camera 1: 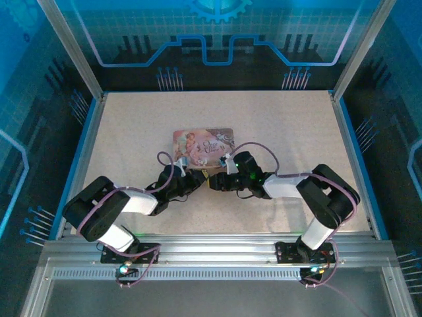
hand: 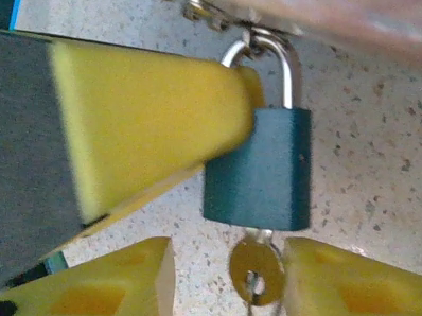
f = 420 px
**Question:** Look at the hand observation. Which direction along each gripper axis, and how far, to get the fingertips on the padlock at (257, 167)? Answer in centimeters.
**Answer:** right by 0.6, up by 2.3, forward by 0.3

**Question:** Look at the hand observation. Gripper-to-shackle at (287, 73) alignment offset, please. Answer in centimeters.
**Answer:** right by 1.2, up by 4.0

